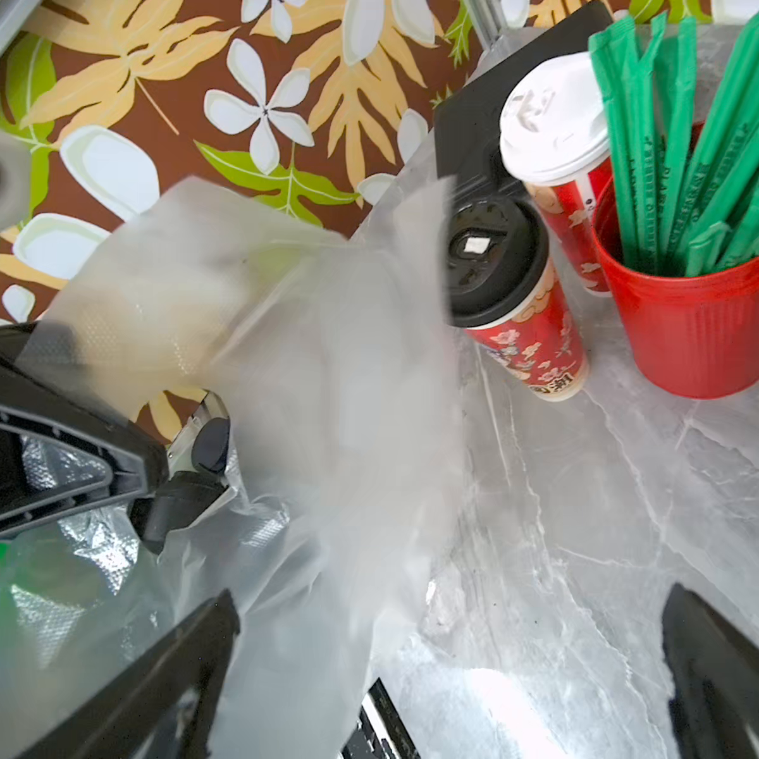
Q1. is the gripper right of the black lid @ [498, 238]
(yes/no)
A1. no

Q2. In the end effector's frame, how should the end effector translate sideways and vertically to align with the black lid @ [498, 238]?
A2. right 0.035 meters, up 0.042 meters

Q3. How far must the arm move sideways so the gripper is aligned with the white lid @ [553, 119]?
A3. right 0.072 meters

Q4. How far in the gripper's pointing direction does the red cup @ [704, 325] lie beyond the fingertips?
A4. 0.175 meters

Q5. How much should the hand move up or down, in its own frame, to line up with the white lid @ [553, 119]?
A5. up 0.104 meters

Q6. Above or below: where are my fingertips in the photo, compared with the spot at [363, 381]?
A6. below

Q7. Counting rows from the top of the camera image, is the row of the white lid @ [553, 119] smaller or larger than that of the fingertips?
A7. smaller

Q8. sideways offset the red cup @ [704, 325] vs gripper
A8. right 0.154 meters

